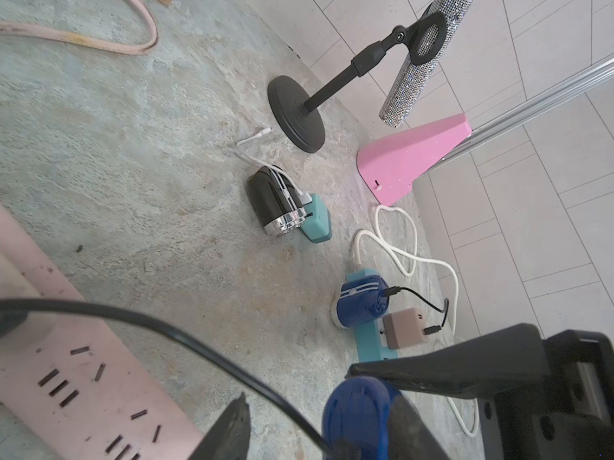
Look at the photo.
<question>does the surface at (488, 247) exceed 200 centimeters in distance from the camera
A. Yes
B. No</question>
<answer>B</answer>
